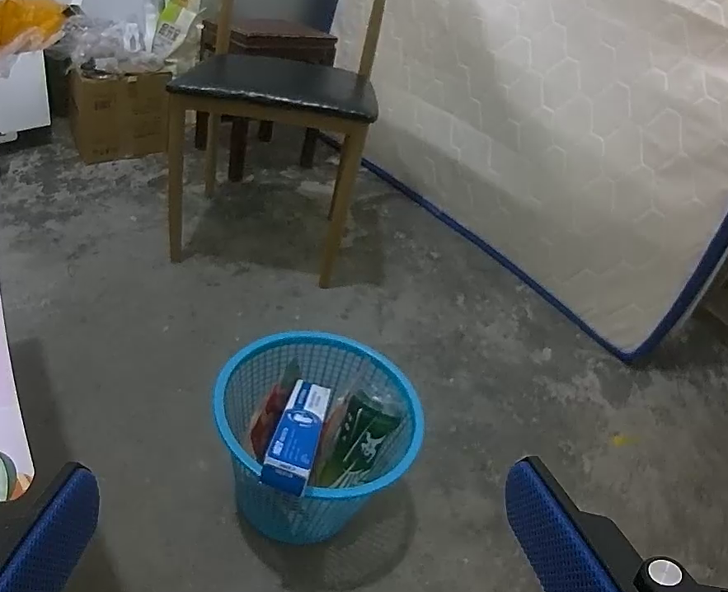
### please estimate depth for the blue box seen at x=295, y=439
Approximately 50.6 centimeters.

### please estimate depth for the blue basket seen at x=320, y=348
Approximately 68.6 centimeters.

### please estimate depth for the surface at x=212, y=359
Approximately 87.8 centimeters.

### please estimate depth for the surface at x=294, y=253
Approximately 120.2 centimeters.

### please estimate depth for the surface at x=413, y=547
Approximately 67.8 centimeters.

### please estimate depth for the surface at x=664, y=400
Approximately 111.2 centimeters.

